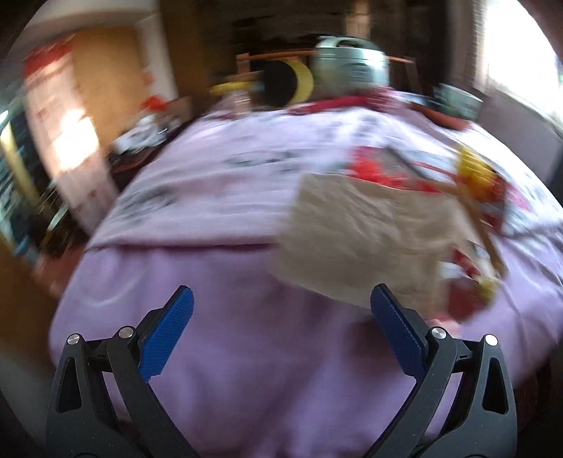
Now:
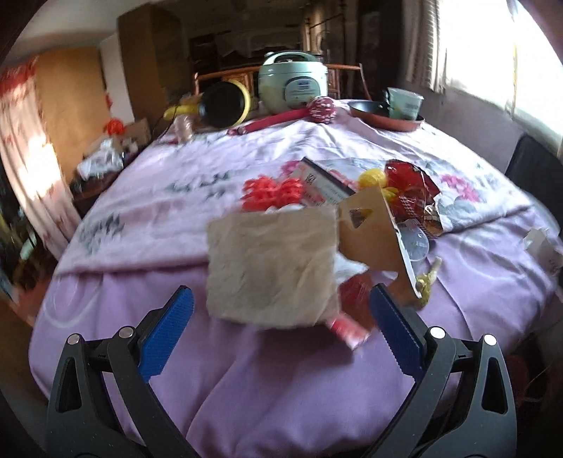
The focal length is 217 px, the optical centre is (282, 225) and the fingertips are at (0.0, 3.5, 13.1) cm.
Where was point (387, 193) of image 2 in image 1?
[464, 189]
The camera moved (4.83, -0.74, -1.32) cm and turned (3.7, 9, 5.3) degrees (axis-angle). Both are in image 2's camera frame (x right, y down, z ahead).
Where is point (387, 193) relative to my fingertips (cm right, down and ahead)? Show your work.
In image 1: (464, 189)
Lens distortion: too large to triangulate
Estimated depth ≈ 21.4 cm
Right of the camera ≈ 11.4 cm
Down from the camera ≈ -3.5 cm
Offset = (right, down, depth) - fingertips = (11.4, -3.5, 21.4) - (0.0, 3.5, 13.1) = (11.4, -7.0, 8.3) cm
Between the fingers? no
